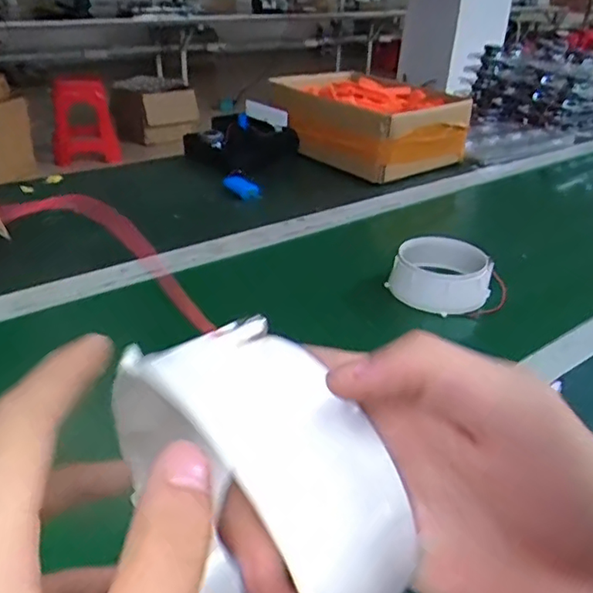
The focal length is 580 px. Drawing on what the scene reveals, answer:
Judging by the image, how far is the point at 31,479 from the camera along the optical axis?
5.42 inches

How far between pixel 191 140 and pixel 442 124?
1.591 feet

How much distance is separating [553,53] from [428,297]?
3.690 feet

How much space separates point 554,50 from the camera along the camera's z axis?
59.24 inches

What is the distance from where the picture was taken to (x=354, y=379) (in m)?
0.17

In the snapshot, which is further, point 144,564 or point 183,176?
point 183,176

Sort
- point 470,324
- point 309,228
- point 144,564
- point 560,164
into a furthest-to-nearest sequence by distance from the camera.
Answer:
point 560,164 → point 309,228 → point 470,324 → point 144,564

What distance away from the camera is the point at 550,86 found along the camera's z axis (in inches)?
54.80

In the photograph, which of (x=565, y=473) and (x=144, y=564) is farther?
(x=565, y=473)

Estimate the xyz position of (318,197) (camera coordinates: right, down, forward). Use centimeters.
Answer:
(4.2, -19.0, 110.5)

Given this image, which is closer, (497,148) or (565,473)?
(565,473)

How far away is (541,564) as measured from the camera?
0.577 feet

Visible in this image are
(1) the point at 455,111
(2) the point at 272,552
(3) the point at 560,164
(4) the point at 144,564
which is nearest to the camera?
(4) the point at 144,564

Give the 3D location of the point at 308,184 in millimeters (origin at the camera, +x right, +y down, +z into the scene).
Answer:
(24, -220, 1138)

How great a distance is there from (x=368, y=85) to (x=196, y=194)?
413 mm

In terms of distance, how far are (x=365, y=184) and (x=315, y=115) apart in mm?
183

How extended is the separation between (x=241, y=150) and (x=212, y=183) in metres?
0.10

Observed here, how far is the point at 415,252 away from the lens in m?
0.80

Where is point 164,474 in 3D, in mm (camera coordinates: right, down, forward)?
(-33, 45, 146)

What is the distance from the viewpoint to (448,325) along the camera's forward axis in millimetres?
717

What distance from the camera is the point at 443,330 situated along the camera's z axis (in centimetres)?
72.5

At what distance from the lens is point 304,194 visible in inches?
44.55

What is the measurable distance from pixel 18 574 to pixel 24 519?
0.01 metres
